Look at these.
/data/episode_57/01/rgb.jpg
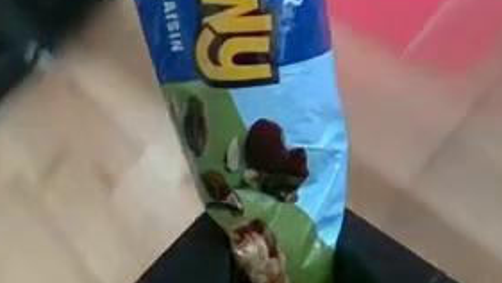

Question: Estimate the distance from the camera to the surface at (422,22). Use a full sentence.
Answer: Relative to the camera, the surface at (422,22) sits at a depth of 0.399 m.

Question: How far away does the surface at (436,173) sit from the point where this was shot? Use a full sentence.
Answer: The photo places the surface at (436,173) at a depth of 0.347 m.

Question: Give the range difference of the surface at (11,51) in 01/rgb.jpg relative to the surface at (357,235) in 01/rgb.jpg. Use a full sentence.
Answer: Compared with the surface at (357,235) in 01/rgb.jpg, the surface at (11,51) in 01/rgb.jpg is farther from the lens by 0.448 m.

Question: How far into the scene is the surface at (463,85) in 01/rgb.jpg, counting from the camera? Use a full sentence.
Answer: The photo places the surface at (463,85) in 01/rgb.jpg at a depth of 0.366 m.

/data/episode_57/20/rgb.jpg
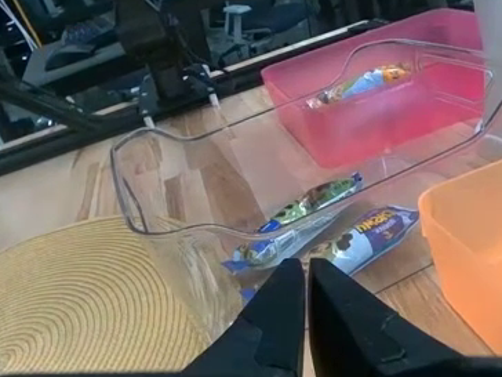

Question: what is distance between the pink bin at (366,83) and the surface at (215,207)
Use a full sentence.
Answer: From the pink bin at (366,83) to the surface at (215,207) it is 0.193 m.

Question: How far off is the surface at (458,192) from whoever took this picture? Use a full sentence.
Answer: The z-distance from the camera to the surface at (458,192) is 0.258 m.

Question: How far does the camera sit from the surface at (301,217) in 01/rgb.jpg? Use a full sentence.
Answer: Judging by eye, the surface at (301,217) in 01/rgb.jpg is 0.086 m from the camera.

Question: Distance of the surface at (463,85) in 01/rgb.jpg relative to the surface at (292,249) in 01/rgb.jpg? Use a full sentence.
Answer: The 3D distance between the surface at (292,249) in 01/rgb.jpg and the surface at (463,85) in 01/rgb.jpg comes to 0.311 m.

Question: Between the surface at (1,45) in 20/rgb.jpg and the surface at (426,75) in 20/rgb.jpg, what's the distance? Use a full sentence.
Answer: The 3D distance between the surface at (1,45) in 20/rgb.jpg and the surface at (426,75) in 20/rgb.jpg comes to 3.845 m.

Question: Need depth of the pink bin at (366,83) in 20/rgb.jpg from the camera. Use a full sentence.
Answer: From where the picture was taken, the pink bin at (366,83) in 20/rgb.jpg is about 0.446 m away.

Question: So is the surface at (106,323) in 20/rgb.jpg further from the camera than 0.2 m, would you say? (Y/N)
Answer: Y.

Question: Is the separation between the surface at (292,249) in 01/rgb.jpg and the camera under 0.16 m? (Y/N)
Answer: Y.

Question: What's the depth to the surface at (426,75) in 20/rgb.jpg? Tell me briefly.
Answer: The depth of the surface at (426,75) in 20/rgb.jpg is 0.436 m.

